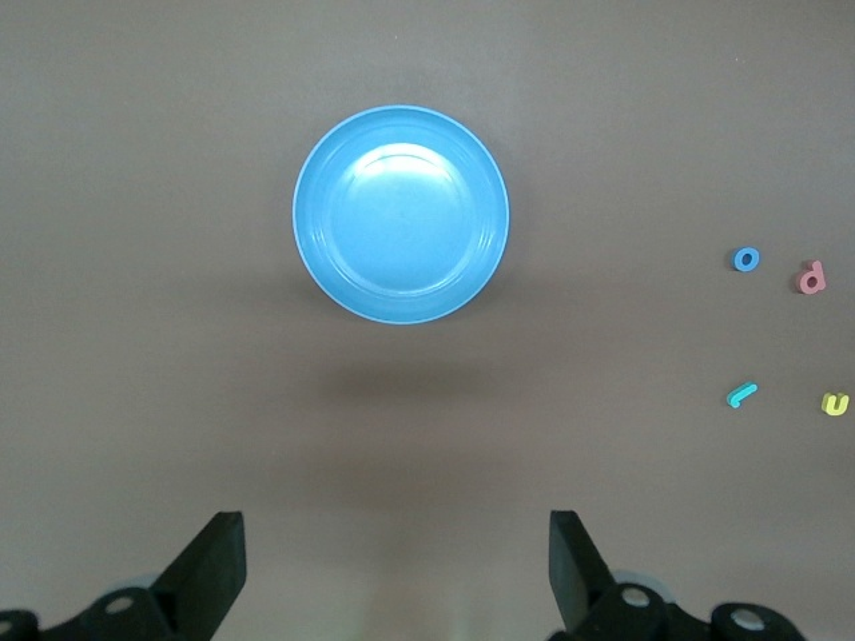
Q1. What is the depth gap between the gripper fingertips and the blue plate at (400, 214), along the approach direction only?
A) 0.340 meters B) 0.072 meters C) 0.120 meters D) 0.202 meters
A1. A) 0.340 meters

